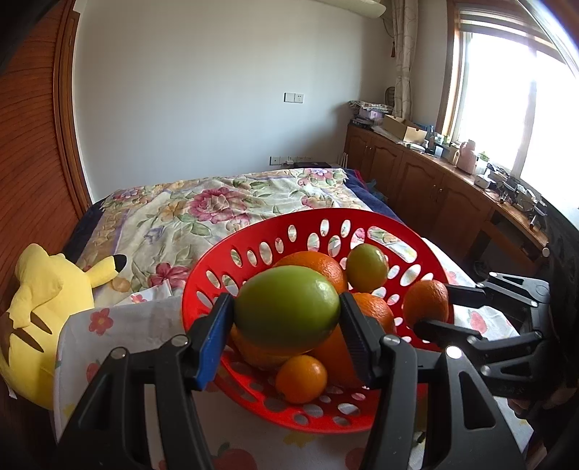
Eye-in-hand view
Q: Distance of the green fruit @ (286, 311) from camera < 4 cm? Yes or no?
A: No
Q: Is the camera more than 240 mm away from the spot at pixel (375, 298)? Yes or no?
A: No
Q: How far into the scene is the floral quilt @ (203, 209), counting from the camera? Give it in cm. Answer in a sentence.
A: Along the camera's viewing axis, the floral quilt @ (203, 209) is 90.2 cm out.
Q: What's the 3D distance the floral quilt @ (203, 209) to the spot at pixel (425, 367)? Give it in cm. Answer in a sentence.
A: Taking depth into account, the floral quilt @ (203, 209) and the spot at pixel (425, 367) are 95.4 cm apart.
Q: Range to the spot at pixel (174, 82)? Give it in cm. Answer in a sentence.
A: In camera coordinates, the spot at pixel (174, 82) has a depth of 121.0 cm.
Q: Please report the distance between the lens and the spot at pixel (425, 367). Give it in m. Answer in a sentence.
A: Seen from the camera, the spot at pixel (425, 367) lies at a depth of 0.060 m.
